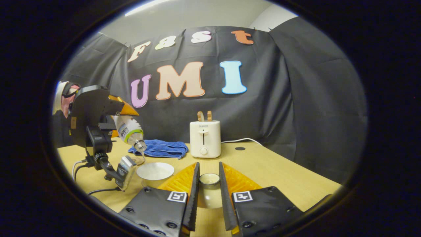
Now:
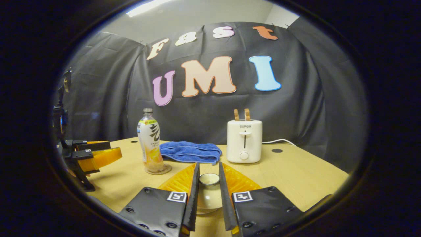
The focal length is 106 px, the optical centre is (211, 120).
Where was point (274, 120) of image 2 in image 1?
[238, 121]
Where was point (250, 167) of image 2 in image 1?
[210, 161]
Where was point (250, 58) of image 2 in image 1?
[220, 63]
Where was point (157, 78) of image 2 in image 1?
[135, 81]
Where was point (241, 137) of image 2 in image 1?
[200, 135]
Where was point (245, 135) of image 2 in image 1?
[203, 134]
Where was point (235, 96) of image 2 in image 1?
[203, 99]
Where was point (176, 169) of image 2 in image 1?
[147, 162]
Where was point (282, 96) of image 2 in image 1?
[247, 99]
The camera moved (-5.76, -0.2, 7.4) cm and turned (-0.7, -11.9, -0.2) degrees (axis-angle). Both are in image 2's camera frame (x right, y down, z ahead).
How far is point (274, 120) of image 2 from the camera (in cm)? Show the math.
Same point in image 1: (238, 121)
Lens distortion: too large to triangulate
Depth ≈ 54.9 cm
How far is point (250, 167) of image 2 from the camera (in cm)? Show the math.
Same point in image 1: (210, 161)
Lens distortion: too large to triangulate
Depth ≈ 31.5 cm
